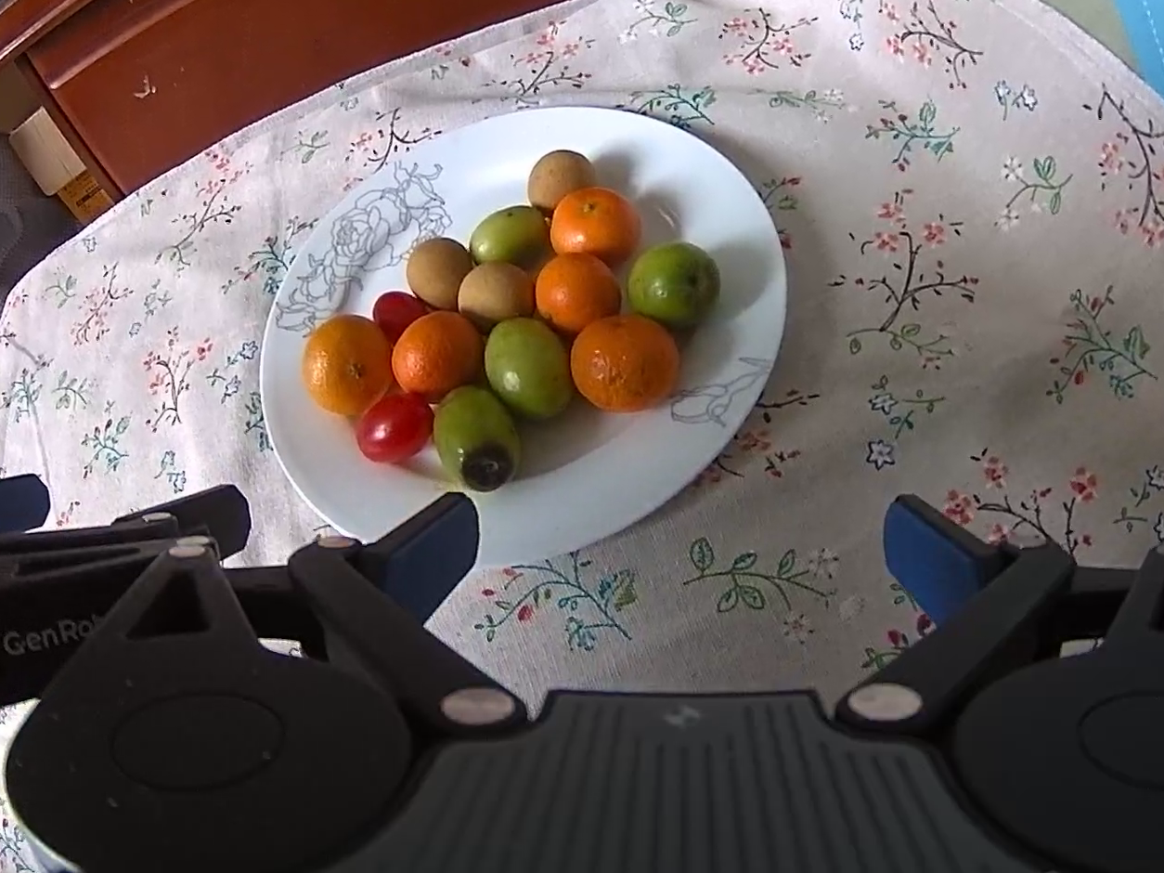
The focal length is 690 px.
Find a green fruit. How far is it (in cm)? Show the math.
Location: (475, 438)
Opposite edges: (457, 388), (494, 489)
Size in the image = √((494 − 457)² + (489 − 388)²) = 108 px
Real size ≈ 3.4 cm
Depth = focal length × real size ÷ size in the image = 690 × 3.4 ÷ 108 = 21.7 cm
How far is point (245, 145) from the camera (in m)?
0.336
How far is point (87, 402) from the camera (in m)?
0.260
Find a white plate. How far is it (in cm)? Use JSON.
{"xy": [594, 472], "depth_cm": 21.1}
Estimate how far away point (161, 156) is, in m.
0.320
